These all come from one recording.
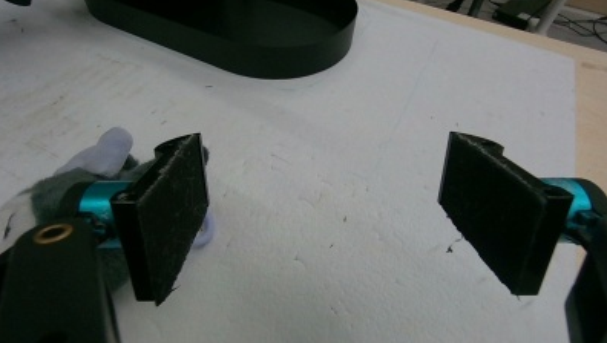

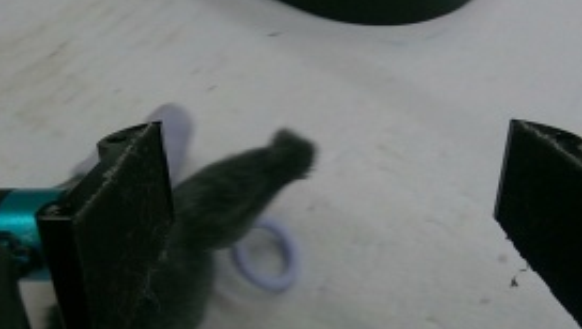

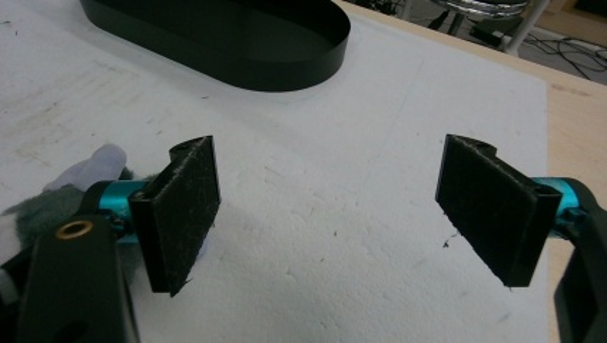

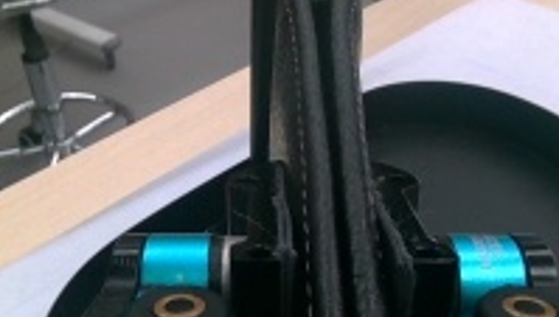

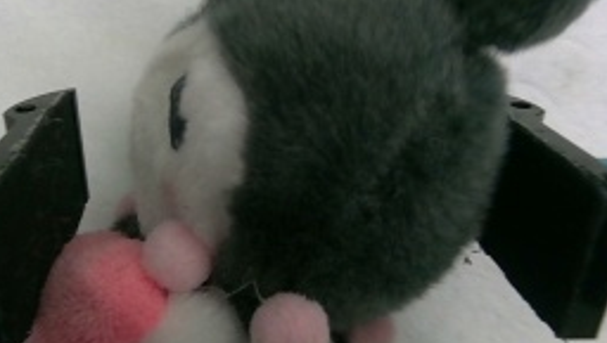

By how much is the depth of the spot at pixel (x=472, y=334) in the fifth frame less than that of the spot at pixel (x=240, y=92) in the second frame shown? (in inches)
3.9
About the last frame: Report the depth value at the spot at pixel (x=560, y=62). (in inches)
5.6
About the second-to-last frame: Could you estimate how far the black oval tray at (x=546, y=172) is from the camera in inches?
13.1
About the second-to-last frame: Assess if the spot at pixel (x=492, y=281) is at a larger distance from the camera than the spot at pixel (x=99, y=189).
No
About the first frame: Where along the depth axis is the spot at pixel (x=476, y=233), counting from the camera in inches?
3.8
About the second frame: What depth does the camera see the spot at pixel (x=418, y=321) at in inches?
6.0
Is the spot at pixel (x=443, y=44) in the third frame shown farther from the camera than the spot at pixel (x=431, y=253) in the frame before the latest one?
Yes
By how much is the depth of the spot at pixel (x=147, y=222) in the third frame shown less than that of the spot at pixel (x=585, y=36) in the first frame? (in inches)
62.2
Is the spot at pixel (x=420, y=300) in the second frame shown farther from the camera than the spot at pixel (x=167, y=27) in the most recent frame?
Yes
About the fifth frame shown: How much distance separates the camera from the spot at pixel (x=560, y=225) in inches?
3.5
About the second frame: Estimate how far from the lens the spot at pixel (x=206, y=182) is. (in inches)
4.9
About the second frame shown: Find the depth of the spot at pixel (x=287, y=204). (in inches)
7.1
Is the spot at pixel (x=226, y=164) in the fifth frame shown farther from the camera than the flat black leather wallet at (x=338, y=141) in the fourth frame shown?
No
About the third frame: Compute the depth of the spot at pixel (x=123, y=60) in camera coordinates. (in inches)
10.9
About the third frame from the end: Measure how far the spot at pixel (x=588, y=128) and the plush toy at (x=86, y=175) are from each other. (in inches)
15.0
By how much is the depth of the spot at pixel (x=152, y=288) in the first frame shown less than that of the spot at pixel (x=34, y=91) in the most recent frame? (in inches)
1.6
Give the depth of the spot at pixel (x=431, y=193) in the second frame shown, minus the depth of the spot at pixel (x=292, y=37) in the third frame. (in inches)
-5.6
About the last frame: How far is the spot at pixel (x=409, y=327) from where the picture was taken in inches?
4.6
